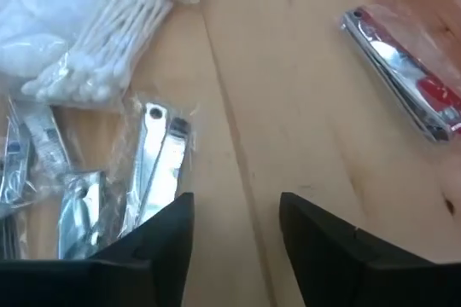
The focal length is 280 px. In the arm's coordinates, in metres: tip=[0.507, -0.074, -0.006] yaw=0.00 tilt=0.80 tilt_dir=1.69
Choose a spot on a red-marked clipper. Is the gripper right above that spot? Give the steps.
Red-marked clipper: at (408, 72)
Going straight down, the gripper lands at: (242, 206)
Offset right in the image ≈ 0.077 m
Offset up in the image ≈ 0.057 m
Image right, in the arm's axes = (cos(yaw), sin(yaw)) = (cos(0.00), sin(0.00)) = (1.000, 0.000)
Image up, in the arm's axes = (-sin(yaw), cos(yaw)) = (0.000, 1.000)
Move = offset right × image right + offset up × image up = 0.077 × (1.000, 0.000) + 0.057 × (0.000, 1.000) = (0.077, 0.057) m
New position = tip + move = (0.507, -0.074) + (0.077, 0.057) = (0.584, -0.017) m
Length of the move = √(0.077² + 0.057²) = 0.096 m
Lined up (within 0.02 m)? 0.096 ≥ 0.02, so no
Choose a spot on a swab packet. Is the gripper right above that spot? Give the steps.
Swab packet: at (104, 43)
Going straight down, the gripper lands at: (242, 206)
Offset right in the image ≈ -0.062 m
Offset up in the image ≈ 0.074 m
Image right, in the arm's axes = (cos(yaw), sin(yaw)) = (cos(0.00), sin(0.00)) = (1.000, 0.000)
Image up, in the arm's axes = (-sin(yaw), cos(yaw)) = (0.000, 1.000)
Move = offset right × image right + offset up × image up = -0.062 × (1.000, 0.000) + 0.074 × (0.000, 1.000) = (-0.062, 0.074) m
New position = tip + move = (0.507, -0.074) + (-0.062, 0.074) = (0.445, 0.000) m
Length of the move = √((-0.062)² + 0.074²) = 0.097 m
Lined up (within 0.02 m)? 0.097 ≥ 0.02, so no
